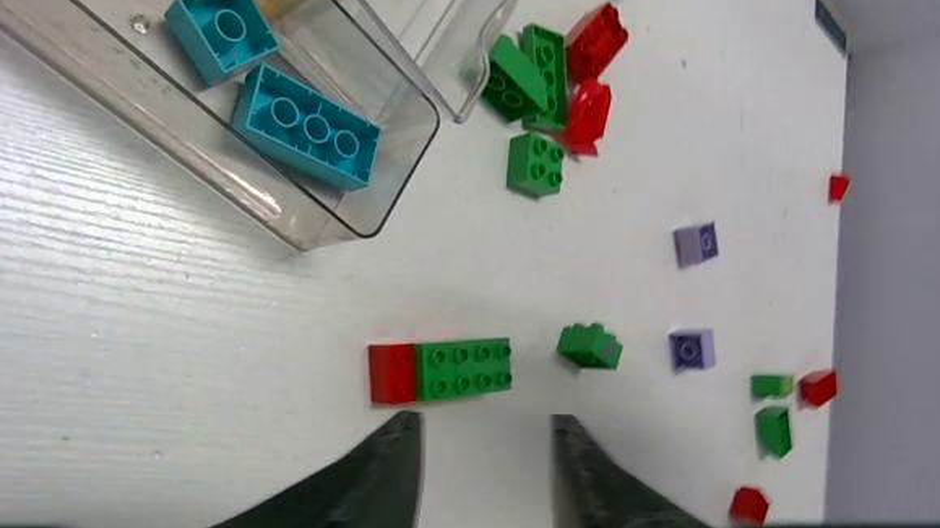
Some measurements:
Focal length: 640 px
How far are the pincers' tips from the green wedge brick @ x=513, y=90?
=> The straight-line distance between the gripper tips and the green wedge brick @ x=513, y=90 is 298 mm.
